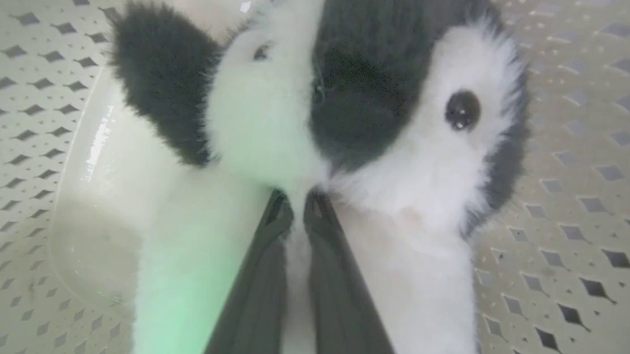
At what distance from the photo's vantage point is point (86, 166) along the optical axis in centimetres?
16.3

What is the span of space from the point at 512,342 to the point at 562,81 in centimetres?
10.6

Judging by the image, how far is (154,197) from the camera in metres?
0.179

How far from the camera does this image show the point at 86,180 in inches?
6.57

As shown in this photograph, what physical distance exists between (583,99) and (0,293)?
0.285m

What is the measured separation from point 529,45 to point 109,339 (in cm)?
27.0

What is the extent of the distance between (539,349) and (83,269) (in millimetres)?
251

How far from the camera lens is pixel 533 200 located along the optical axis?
12.0 cm

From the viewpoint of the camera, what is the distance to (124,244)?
19.0 centimetres

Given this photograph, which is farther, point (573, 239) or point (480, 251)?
point (480, 251)

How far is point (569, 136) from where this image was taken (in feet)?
0.356

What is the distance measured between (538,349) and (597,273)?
0.116ft

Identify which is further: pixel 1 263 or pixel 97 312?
pixel 97 312

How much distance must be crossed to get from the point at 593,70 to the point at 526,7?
0.107 feet

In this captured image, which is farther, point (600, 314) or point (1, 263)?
point (1, 263)

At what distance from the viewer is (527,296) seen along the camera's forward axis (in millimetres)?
113

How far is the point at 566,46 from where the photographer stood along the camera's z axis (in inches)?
3.79

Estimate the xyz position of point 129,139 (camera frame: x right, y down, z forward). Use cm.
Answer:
(-11.4, -2.3, 16.3)

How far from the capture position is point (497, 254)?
0.424ft

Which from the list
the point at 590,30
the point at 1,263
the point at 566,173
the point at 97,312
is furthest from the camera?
the point at 97,312

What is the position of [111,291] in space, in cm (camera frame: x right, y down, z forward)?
(-14.1, 8.0, 18.5)

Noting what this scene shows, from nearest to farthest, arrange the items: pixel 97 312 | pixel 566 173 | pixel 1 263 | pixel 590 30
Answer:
pixel 590 30 < pixel 566 173 < pixel 1 263 < pixel 97 312

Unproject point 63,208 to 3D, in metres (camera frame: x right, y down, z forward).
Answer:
(-0.159, 0.020, 0.165)
